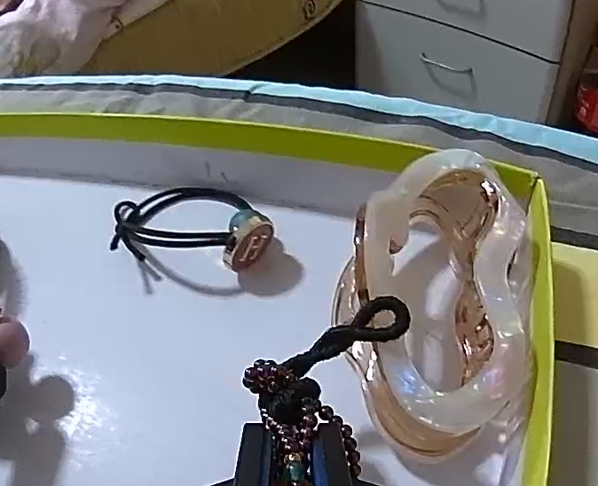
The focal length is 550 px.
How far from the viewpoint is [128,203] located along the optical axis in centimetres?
20.9

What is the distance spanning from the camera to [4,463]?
0.14 meters

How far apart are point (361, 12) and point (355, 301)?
0.91m

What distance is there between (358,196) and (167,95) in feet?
0.43

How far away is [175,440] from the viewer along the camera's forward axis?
14.3 centimetres

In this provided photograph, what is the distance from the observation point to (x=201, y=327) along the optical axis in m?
0.17

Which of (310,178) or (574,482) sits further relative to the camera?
(310,178)

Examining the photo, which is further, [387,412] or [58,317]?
[58,317]

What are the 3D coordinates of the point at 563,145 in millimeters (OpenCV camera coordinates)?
(122, -48, 230)

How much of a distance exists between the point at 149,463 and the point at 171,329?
0.04 m

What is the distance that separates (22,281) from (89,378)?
56 millimetres

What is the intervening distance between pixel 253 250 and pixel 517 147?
12.9 cm

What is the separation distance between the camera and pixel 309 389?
0.13 meters

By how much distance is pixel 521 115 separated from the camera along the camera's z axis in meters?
0.85

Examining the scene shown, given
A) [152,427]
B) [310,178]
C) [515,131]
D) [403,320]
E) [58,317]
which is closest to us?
[403,320]

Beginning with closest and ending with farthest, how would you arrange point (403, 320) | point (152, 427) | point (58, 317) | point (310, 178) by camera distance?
point (403, 320) → point (152, 427) → point (58, 317) → point (310, 178)

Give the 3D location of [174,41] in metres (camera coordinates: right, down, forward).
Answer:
(-0.176, -0.295, 0.739)

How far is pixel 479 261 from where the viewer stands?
14.1 cm

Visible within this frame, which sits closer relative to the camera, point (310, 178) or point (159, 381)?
point (159, 381)

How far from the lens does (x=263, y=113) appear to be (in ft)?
0.82

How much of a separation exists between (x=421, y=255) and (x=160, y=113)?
0.15 metres

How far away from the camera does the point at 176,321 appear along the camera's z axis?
6.74 inches

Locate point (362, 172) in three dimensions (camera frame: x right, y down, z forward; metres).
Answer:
(0.022, -0.025, 0.188)
